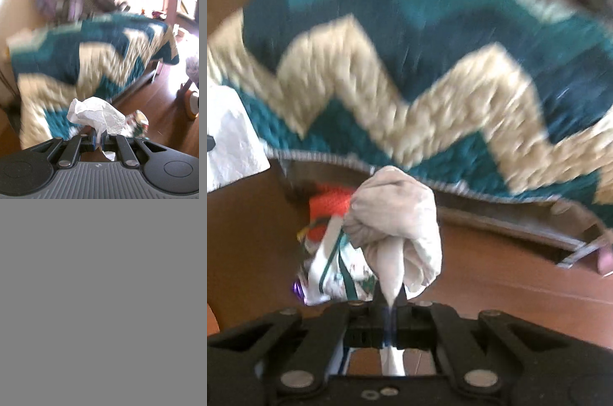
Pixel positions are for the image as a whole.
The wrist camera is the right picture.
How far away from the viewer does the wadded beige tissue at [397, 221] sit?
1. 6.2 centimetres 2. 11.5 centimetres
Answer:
2.
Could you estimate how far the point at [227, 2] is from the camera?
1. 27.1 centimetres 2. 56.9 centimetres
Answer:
2.
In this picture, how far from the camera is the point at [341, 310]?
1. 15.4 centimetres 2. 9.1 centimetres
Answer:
2.
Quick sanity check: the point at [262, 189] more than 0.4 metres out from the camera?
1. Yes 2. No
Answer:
1.
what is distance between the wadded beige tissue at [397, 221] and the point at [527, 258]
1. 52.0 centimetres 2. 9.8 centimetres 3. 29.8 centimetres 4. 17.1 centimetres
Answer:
1.
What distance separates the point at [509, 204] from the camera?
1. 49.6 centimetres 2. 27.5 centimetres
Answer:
1.
